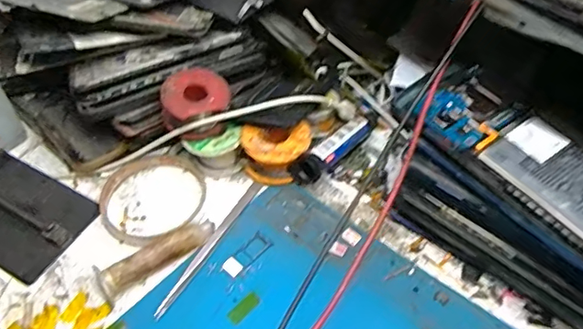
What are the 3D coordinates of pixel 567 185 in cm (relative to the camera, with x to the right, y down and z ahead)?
(14.6, 1.1, 29.0)

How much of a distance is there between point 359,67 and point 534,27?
0.195 metres

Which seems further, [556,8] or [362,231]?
[362,231]

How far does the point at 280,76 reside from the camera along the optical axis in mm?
469

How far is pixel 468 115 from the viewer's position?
32.4 cm

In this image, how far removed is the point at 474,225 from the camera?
33.2 cm

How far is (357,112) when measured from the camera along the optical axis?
445 millimetres

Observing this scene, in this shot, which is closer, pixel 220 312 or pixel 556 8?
pixel 556 8

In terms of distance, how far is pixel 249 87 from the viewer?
1.489 feet

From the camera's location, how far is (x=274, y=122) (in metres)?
0.402

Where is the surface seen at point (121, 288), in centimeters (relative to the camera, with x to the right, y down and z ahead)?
(-11.6, 8.4, 34.7)

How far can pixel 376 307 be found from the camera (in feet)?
1.118

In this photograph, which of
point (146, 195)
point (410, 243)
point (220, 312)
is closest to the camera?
point (220, 312)

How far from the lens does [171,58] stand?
0.422 m

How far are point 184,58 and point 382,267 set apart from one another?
227mm

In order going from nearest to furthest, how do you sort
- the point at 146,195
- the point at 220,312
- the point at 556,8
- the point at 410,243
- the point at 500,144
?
the point at 556,8, the point at 500,144, the point at 220,312, the point at 410,243, the point at 146,195

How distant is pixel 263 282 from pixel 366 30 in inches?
9.86

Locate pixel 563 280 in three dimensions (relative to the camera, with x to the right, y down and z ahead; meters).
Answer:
(0.153, 0.066, 0.309)

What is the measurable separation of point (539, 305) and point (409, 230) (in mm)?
92

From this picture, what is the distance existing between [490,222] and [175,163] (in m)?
0.246

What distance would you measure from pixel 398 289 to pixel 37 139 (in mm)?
342

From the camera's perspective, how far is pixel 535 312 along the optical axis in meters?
0.341

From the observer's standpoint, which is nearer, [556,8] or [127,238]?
[556,8]
